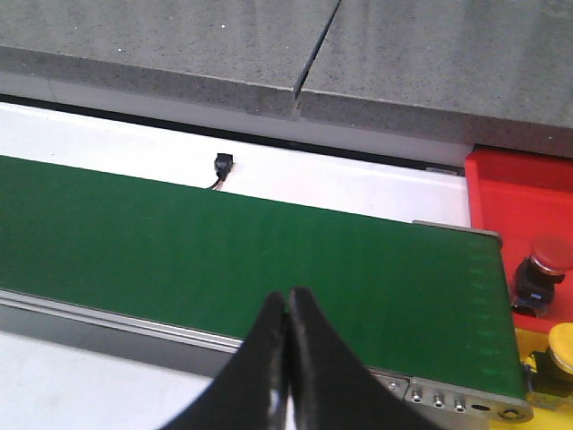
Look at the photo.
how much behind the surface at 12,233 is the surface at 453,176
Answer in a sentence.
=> The depth gap between the surface at 12,233 and the farther surface at 453,176 is 0.175 m.
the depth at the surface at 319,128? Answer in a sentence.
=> The camera sees the surface at 319,128 at a depth of 0.572 m.
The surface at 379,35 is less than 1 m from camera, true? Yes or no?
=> yes
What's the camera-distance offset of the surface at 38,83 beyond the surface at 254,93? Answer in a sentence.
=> Along the viewing axis, the surface at 38,83 lies beyond the surface at 254,93 by 0.094 m.
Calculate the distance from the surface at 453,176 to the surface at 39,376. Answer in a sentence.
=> The segment joining the surface at 453,176 and the surface at 39,376 has a length of 0.494 m.
